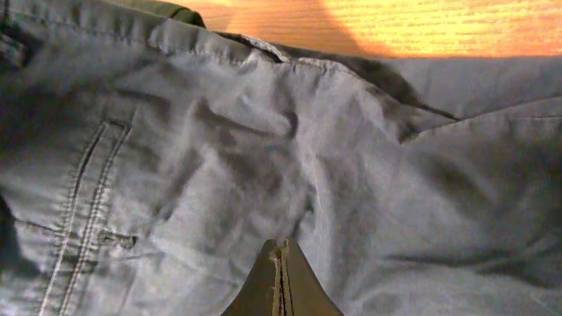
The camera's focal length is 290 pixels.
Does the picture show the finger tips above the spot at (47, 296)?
yes

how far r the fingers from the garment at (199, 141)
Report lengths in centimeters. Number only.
15.2

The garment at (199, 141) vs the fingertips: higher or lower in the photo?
higher

